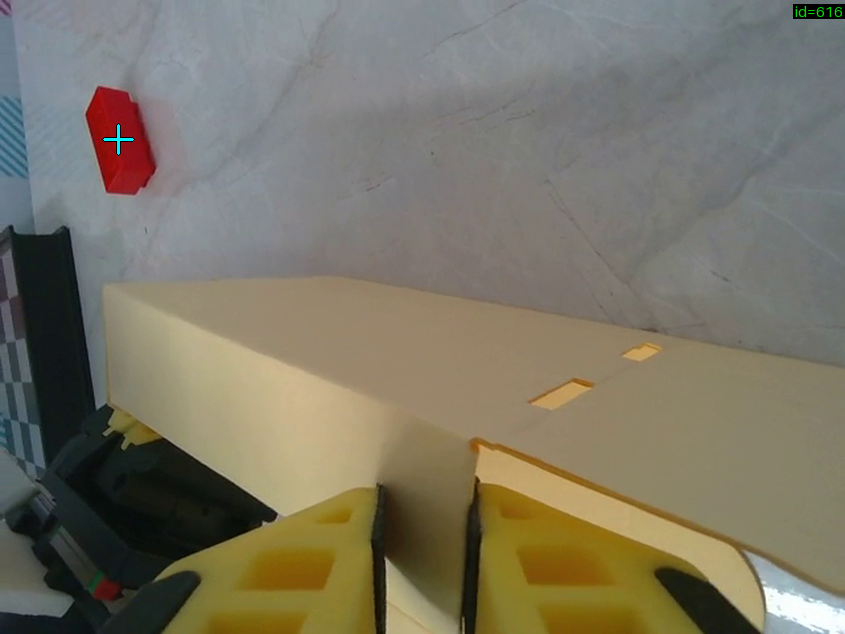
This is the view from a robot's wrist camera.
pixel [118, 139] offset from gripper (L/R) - Left by 199 millimetres
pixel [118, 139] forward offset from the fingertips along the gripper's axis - 286 millimetres
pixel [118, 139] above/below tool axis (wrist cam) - Up by 29 millimetres
